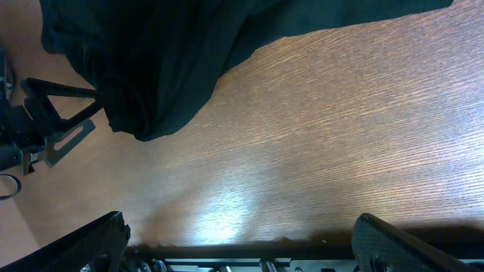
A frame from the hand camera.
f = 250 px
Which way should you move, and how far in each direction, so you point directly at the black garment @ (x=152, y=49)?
left: 4.5 inches, up: 1.6 inches
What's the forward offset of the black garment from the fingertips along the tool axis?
roughly 10.1 inches
